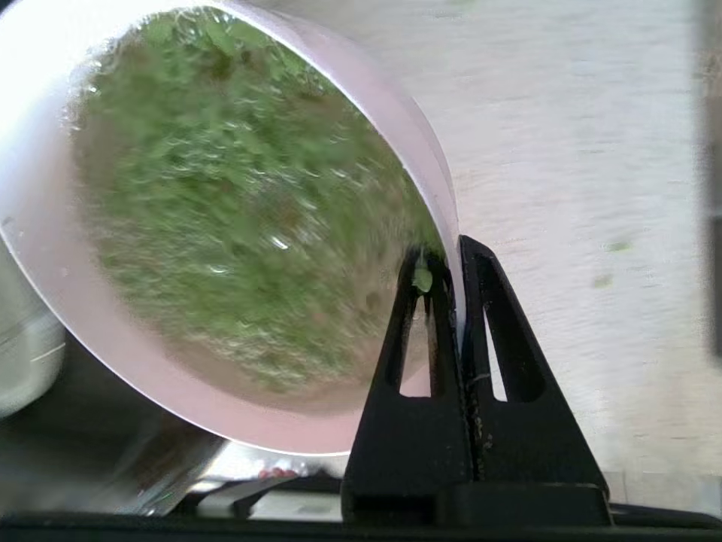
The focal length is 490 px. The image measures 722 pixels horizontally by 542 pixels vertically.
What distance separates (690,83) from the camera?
24.1cm

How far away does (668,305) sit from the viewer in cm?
29.3

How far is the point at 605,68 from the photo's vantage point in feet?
0.82

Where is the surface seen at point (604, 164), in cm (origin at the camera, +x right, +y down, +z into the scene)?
(14.2, -6.2, 27.1)

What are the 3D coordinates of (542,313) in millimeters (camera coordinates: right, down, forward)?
(125, 29, 323)

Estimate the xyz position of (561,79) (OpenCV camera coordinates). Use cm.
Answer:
(11.1, -10.6, 25.9)

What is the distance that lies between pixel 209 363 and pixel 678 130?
269 millimetres

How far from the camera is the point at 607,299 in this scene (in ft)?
1.00

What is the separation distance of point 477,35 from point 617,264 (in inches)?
6.43

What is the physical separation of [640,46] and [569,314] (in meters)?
0.17

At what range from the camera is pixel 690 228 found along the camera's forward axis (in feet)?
0.89

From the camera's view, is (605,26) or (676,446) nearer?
(605,26)

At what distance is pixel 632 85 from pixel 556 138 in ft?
0.15

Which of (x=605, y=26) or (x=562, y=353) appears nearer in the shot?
(x=605, y=26)

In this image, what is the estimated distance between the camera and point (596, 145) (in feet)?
0.88

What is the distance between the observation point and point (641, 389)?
1.059ft

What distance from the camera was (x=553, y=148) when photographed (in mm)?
277

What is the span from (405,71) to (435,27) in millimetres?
30

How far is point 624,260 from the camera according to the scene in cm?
29.1

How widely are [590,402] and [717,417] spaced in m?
0.08
